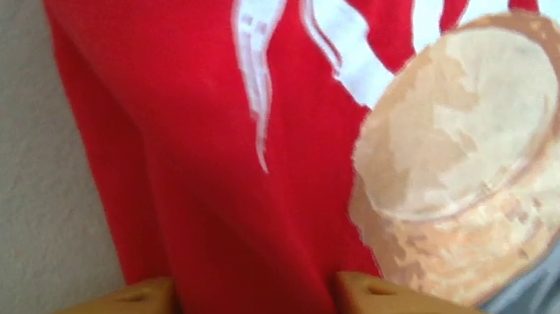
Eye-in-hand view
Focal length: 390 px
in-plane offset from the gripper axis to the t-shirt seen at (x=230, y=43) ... Left by 0.5 cm; up by 5.6 cm
